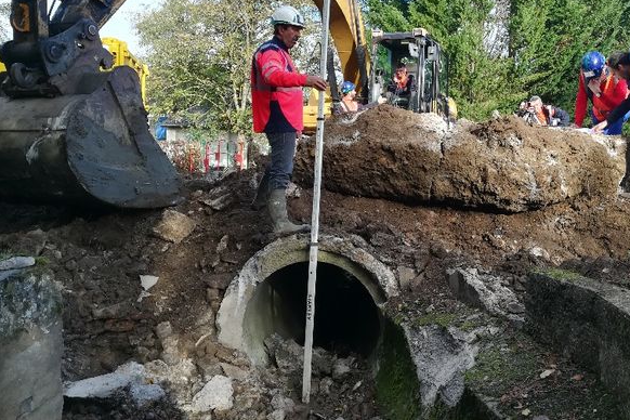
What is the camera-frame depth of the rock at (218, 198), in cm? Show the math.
Opposite edges: (208, 207), (230, 188)
Physical size across the line of sight ≈ 26.4 cm
Size in the image = √((230 - 208)² + (207 - 188)²) = 29 px
Focal length ≈ 650 px
Distance from the camera = focal length × physical size / size in the image = 650 × 26.4 / 29 = 591.7 cm
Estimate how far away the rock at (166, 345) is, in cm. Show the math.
Opposite edges: (164, 321), (173, 365)
Physical size across the line of sight ≈ 32.2 cm
Size in the image = √((173 - 164)² + (365 - 321)²) = 45 px
Distance from the camera = focal length × physical size / size in the image = 650 × 32.2 / 45 = 465.1 cm
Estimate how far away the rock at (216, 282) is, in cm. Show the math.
Opposite edges: (202, 279), (232, 279)
Physical size across the line of sight ≈ 23.1 cm
Size in the image = 232 - 202 = 30 px
Distance from the camera = focal length × physical size / size in the image = 650 × 23.1 / 30 = 500.5 cm
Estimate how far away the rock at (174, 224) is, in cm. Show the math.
Opposite edges: (183, 213), (164, 240)
Physical size across the line of sight ≈ 27.4 cm
Size in the image = √((183 - 164)² + (240 - 213)²) = 33 px
Distance from the camera = focal length × physical size / size in the image = 650 × 27.4 / 33 = 539.7 cm
